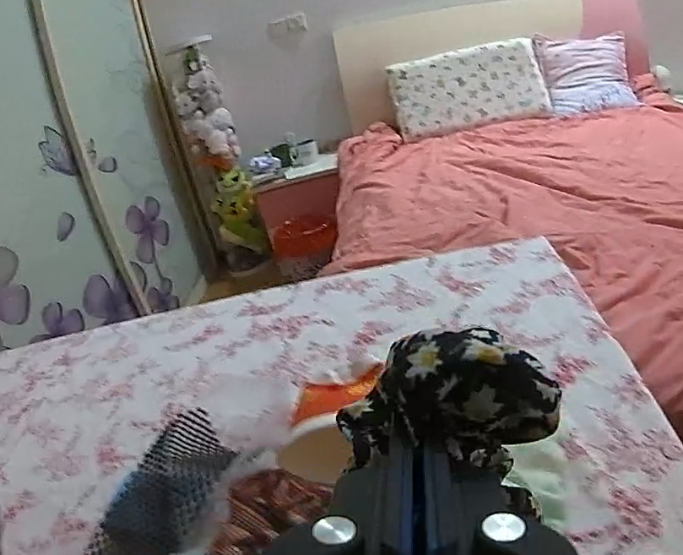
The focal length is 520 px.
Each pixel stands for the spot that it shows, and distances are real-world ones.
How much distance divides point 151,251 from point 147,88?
32.03 inches

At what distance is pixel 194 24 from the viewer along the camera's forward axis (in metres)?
2.273

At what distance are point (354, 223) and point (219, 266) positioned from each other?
135.5 centimetres

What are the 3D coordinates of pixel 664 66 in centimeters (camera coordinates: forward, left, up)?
(217.1, -163.8, 114.5)

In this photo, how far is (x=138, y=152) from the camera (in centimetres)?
213.2

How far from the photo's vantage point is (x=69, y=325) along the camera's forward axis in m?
1.530

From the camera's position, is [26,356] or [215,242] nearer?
[26,356]

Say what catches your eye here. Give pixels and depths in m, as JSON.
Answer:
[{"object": "made bed", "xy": [658, 209], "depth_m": 1.097}, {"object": "black floral cloth", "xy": [463, 394], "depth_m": 0.110}]

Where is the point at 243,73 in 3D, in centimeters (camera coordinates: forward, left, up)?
(237.2, 49.8, 98.9)

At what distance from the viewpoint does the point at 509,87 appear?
205.4cm

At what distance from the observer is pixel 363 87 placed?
228.0 centimetres

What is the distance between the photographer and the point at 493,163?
1645mm

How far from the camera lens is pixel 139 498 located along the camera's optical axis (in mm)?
304

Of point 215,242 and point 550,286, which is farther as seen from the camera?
point 215,242

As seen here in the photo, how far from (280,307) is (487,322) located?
222 millimetres

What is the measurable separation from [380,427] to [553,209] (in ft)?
4.113

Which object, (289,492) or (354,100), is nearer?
(289,492)

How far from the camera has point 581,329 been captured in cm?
37.6
